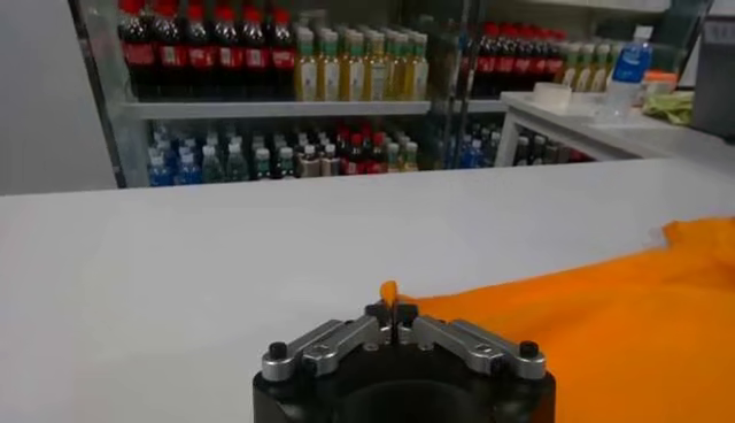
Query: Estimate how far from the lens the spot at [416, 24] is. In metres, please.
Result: 1.278 m
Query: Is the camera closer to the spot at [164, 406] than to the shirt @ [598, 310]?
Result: yep
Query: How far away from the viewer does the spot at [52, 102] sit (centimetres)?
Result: 105.0 cm
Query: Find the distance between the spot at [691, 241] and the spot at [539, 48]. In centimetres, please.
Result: 115.1 cm
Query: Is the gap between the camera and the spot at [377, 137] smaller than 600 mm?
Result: nope
